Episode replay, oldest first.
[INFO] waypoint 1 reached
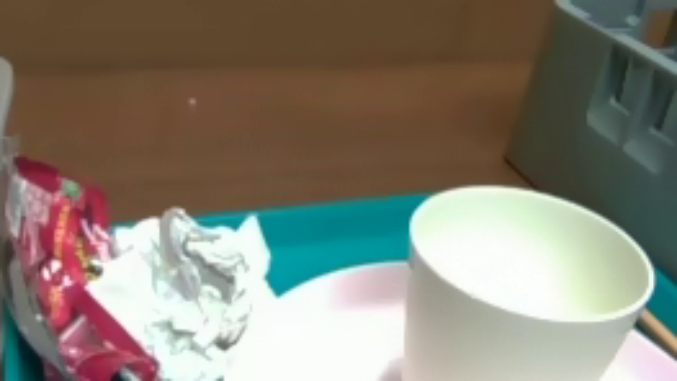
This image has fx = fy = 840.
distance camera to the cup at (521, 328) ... 255 mm.
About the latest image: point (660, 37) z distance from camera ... 555 mm.
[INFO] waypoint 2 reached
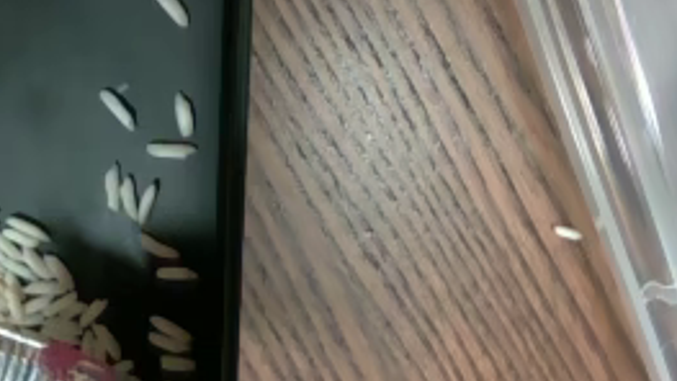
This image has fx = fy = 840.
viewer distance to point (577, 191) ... 174 mm.
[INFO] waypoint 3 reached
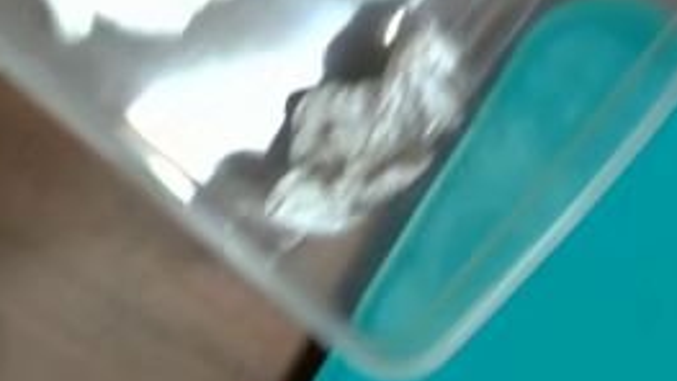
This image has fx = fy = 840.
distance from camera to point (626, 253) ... 382 mm.
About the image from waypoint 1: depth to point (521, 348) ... 260 mm.
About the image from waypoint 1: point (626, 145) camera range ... 446 mm.
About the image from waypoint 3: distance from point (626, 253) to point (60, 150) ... 245 mm.
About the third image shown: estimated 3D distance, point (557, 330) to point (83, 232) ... 207 mm.
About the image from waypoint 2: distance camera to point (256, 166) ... 159 mm.
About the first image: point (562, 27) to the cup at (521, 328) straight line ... 276 mm.
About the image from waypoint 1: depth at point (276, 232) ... 422 mm.
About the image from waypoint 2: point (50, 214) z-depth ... 150 mm.
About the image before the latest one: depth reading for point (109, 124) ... 148 mm.
